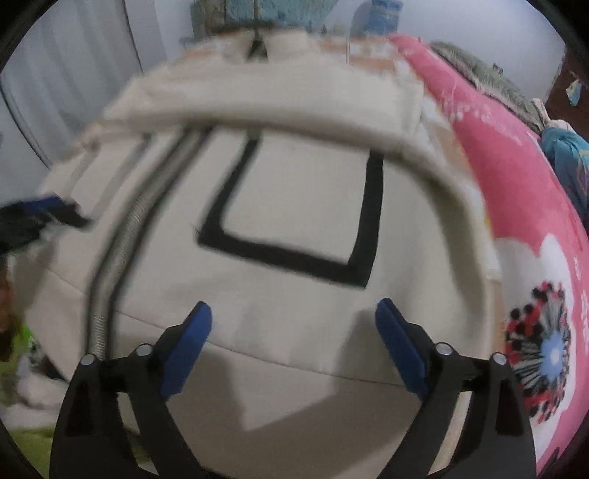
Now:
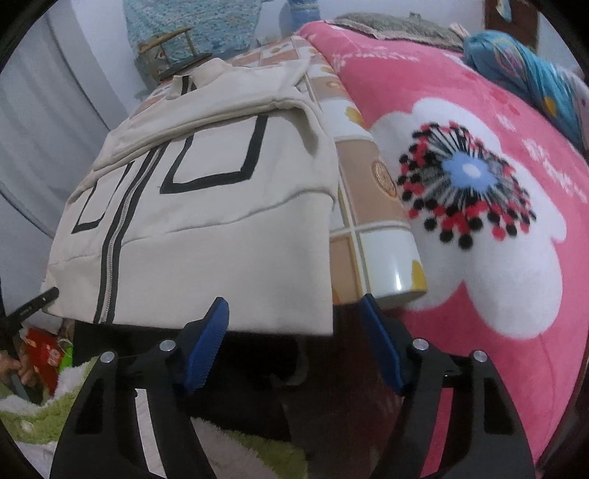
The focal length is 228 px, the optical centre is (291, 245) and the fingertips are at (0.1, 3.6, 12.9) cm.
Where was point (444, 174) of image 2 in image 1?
[540, 357]
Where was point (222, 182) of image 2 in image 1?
[314, 272]
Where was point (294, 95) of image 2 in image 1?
[432, 154]
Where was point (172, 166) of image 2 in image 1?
[220, 188]
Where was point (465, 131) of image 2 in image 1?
[563, 300]
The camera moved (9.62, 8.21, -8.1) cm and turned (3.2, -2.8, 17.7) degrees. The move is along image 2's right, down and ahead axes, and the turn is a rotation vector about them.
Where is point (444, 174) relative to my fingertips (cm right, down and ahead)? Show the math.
In image 1: (540, 357)
Lens distortion: too large to triangulate
Estimated depth ≈ 14.3 cm
Right of the camera ≈ 12.1 cm
Down from the camera ≈ -5.6 cm
From the fingertips = (right, down, depth) − fingertips = (12.1, -5.6, 14.3) − (0.1, 3.6, 12.9) = (12.0, -9.2, 1.4) cm
Between the fingers? no
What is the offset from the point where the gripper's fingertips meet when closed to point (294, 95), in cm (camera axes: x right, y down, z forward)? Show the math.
In image 1: (432, 154)
Lens distortion: too large to triangulate
Estimated depth ≈ 23.4 cm
Right of the camera ≈ 0.4 cm
Down from the camera ≈ -18.1 cm
From the fingertips = (right, down, depth) − fingertips = (0.4, -18.1, 23.4) − (0.1, 3.6, 12.9) = (0.3, -21.7, 10.5) cm
Between the fingers? no
